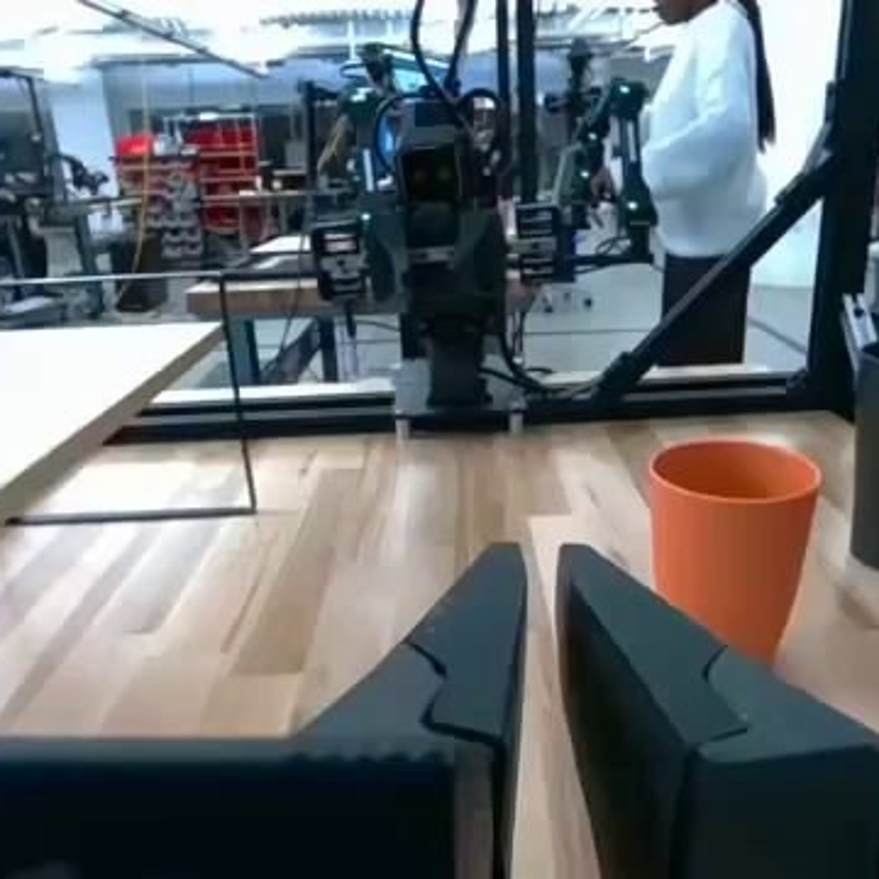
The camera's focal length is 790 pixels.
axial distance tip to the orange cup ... 22.3 cm.
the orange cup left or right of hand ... Right.
